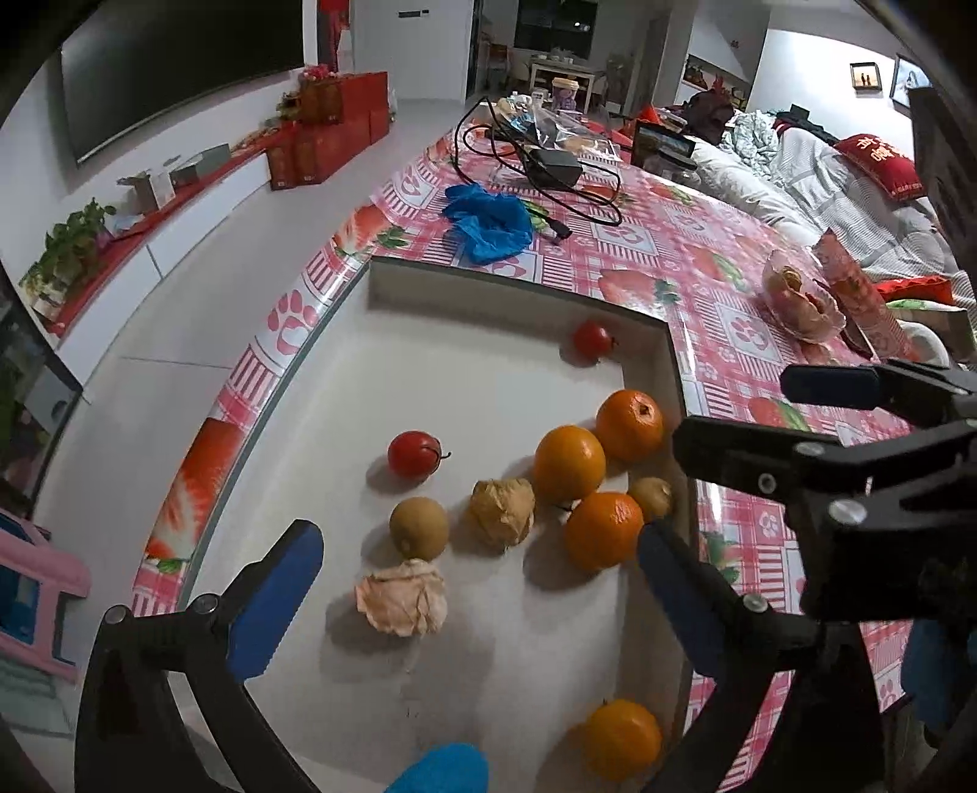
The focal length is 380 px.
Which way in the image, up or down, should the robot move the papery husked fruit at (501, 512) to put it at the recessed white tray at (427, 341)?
up
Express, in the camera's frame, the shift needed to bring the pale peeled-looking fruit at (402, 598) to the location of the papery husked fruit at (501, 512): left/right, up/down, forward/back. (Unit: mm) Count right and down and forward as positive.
+38, -29, +24
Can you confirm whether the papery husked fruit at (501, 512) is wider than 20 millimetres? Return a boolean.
true
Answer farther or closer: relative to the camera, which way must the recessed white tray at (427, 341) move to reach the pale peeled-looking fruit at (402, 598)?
closer
